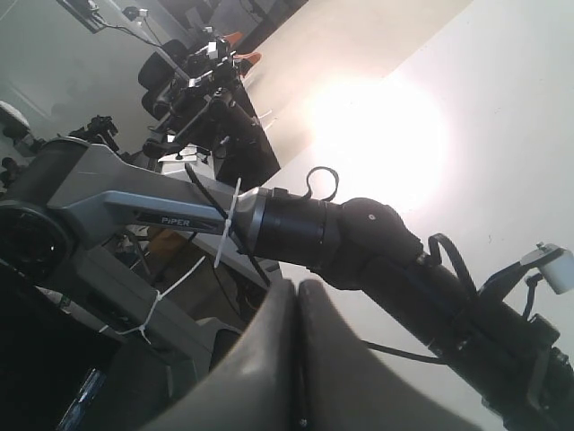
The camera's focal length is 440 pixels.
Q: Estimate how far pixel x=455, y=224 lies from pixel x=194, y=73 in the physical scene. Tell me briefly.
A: Around 42.6 inches, point to point.
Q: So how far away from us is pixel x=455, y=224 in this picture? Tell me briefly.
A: Estimated at 23.8 inches.
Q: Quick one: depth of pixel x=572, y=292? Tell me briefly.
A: 17.6 inches, roughly.
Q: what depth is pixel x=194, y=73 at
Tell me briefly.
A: Approximately 56.7 inches.
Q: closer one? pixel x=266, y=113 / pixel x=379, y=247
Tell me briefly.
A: The closer one is pixel x=379, y=247.
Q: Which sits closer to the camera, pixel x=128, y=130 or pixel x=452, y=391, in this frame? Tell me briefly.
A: That's pixel x=452, y=391.
